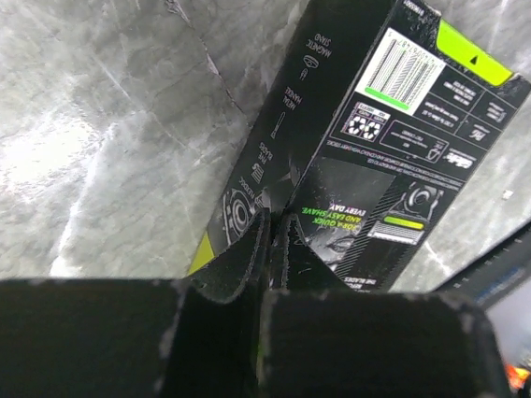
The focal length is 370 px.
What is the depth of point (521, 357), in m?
0.776
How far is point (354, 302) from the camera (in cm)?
3.3
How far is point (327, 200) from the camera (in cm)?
14.3
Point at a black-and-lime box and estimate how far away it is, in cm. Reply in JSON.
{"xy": [385, 108], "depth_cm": 12.9}
